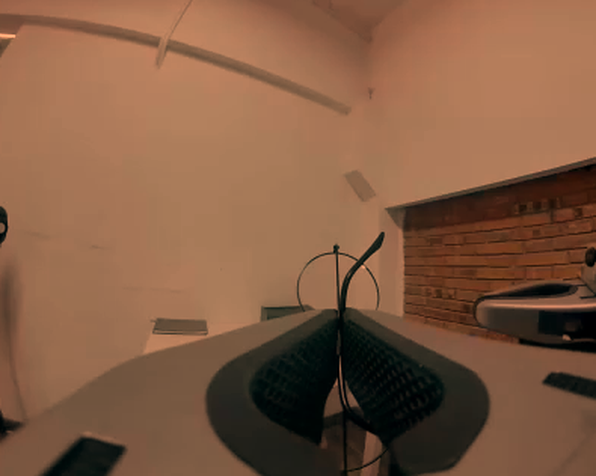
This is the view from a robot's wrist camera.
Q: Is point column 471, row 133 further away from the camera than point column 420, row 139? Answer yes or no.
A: No
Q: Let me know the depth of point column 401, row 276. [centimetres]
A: About 146 cm
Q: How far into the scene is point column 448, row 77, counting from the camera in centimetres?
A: About 98 cm
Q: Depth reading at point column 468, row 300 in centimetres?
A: About 102 cm
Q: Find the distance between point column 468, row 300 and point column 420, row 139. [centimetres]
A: About 101 cm
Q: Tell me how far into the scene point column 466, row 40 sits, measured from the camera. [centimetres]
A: About 83 cm
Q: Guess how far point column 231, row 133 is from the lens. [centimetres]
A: About 118 cm
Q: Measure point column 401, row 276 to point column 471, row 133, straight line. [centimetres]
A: About 101 cm
